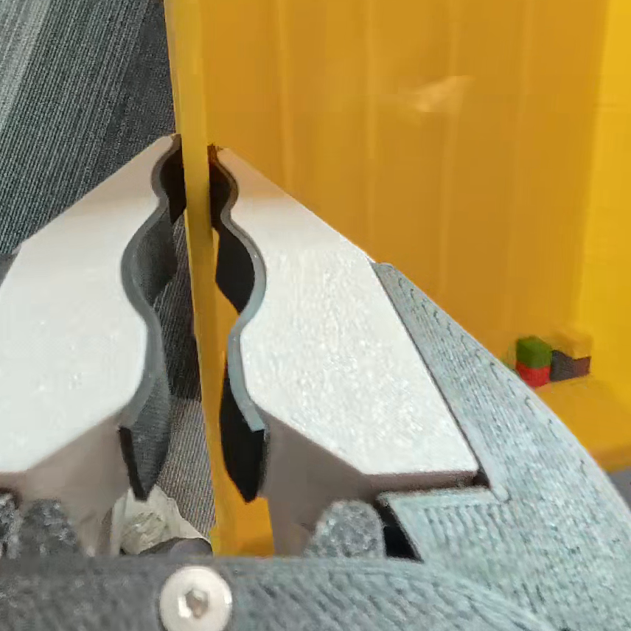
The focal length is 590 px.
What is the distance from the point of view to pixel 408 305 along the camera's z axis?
0.301 ft

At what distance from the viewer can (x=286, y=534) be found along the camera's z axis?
11.1cm

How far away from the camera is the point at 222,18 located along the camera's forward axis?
183mm

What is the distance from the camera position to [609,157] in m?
0.26

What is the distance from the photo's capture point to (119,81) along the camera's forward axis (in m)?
1.03

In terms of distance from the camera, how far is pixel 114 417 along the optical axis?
0.230ft

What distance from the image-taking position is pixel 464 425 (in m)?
0.08

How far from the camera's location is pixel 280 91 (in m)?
0.20
